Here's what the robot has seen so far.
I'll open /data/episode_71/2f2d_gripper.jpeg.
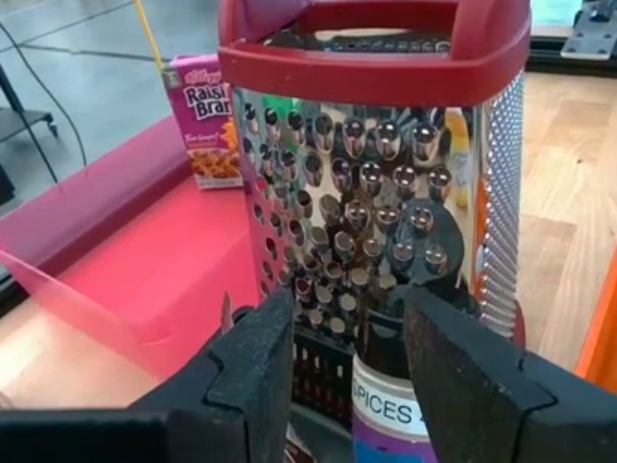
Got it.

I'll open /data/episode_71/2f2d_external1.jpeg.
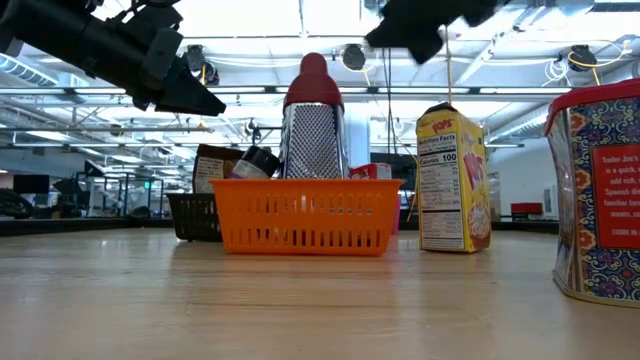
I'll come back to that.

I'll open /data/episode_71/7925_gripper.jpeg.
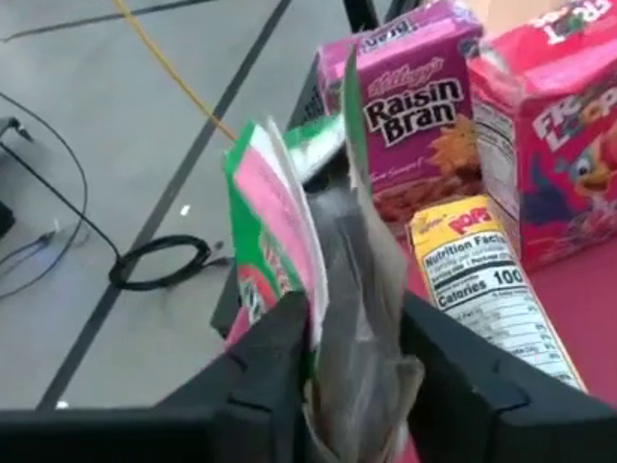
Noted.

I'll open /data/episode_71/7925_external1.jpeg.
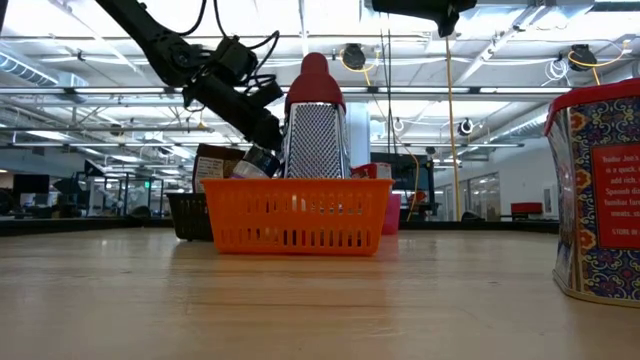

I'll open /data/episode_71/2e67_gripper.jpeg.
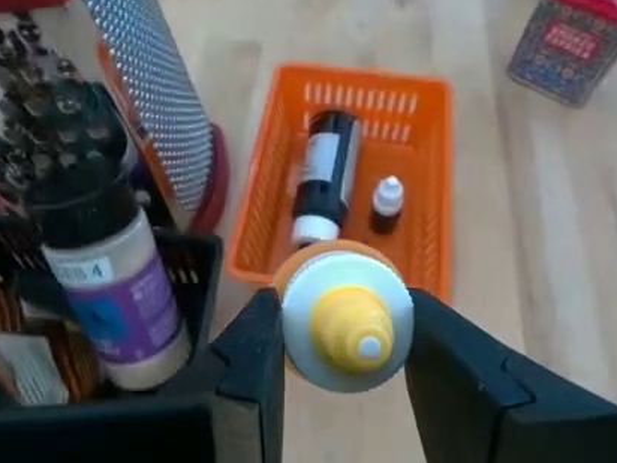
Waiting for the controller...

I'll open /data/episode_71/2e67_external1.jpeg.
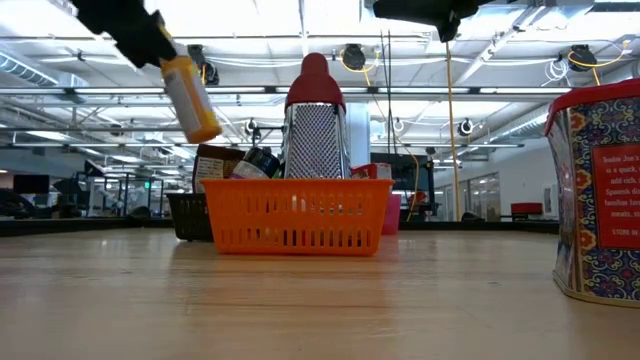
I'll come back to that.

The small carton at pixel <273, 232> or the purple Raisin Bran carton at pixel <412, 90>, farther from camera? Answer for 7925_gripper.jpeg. purple Raisin Bran carton
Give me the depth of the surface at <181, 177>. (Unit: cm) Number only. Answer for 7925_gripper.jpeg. 181.2
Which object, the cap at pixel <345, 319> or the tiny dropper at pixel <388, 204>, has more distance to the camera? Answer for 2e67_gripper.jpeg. tiny dropper
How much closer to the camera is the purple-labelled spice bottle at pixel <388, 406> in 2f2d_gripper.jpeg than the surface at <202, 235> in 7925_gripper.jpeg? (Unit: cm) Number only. 142.4
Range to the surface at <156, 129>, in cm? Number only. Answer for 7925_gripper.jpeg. 207.7
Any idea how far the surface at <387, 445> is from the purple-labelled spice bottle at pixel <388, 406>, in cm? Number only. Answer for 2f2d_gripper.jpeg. 1.5
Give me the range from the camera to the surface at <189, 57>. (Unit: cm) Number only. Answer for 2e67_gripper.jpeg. 39.4
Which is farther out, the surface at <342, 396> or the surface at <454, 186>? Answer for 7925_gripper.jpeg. surface at <454, 186>
